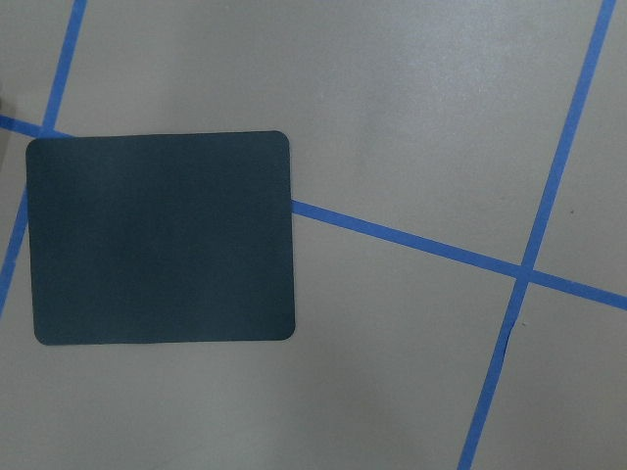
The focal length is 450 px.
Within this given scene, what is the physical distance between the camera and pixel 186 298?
358 mm

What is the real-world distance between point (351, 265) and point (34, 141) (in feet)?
0.880

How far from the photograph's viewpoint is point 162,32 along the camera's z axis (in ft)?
1.158

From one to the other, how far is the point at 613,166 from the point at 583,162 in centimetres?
2.4

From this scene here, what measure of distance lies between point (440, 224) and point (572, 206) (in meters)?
0.104

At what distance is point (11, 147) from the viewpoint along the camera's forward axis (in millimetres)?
357

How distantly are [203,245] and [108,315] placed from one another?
95 mm

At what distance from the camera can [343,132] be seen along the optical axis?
35.3 cm

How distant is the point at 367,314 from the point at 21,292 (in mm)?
277

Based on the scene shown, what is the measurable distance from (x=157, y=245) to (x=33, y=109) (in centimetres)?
14.5

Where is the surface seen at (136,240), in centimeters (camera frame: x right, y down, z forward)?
(-14.0, 0.5, 35.7)

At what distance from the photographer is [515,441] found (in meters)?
0.358

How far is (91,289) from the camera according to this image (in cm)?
35.8

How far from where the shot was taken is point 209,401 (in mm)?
360

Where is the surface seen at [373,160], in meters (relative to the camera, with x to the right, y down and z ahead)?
(0.047, -0.057, 0.354)

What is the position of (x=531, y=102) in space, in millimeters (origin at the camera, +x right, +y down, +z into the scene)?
(169, -102, 351)

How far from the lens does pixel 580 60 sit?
1.147 ft

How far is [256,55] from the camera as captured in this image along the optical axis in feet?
1.157
